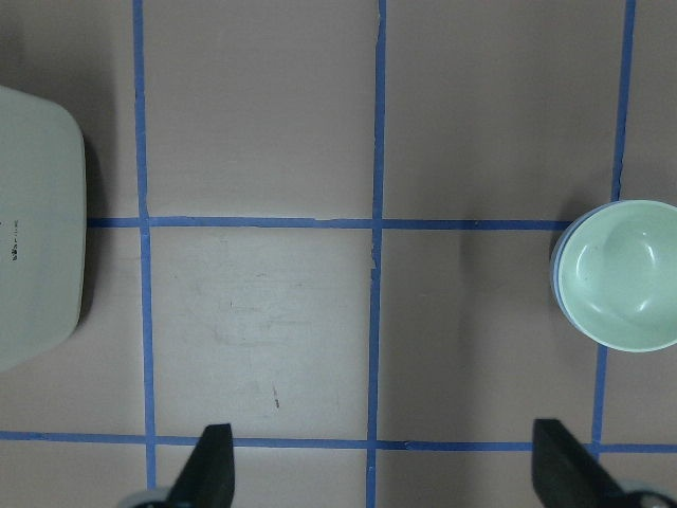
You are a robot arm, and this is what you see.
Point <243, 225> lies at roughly 503 mm from the camera.
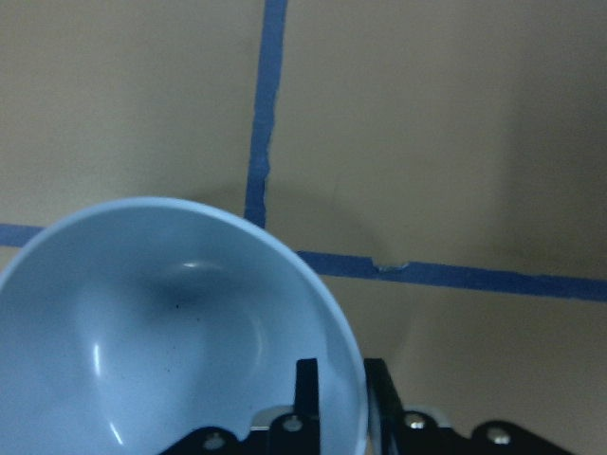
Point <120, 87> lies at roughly 188 mm from the camera.
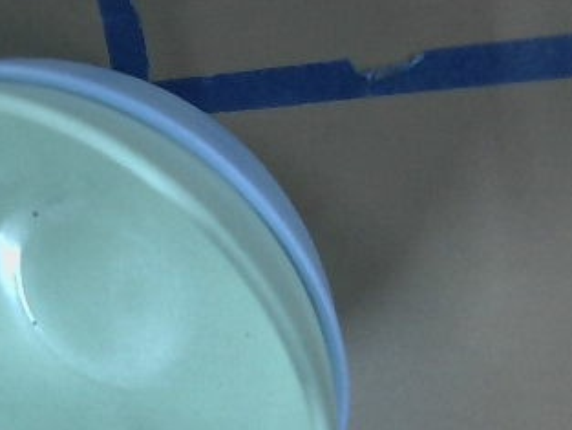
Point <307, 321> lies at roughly 160 mm from the camera.
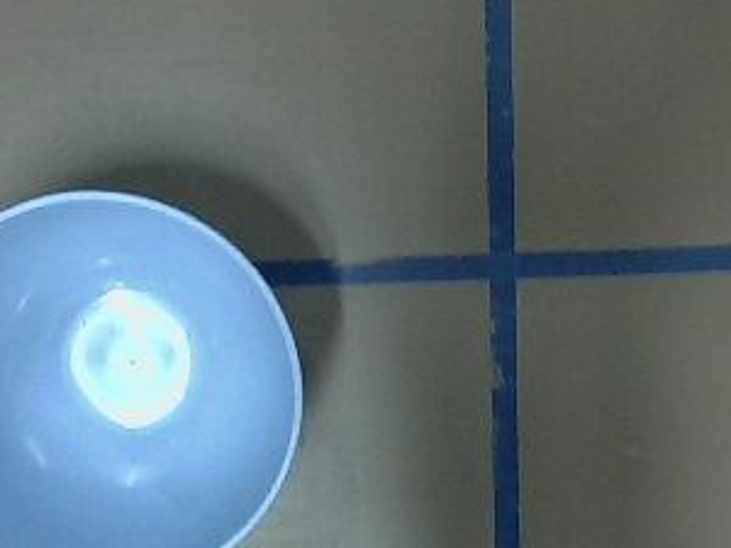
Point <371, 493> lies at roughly 444 mm from the camera.
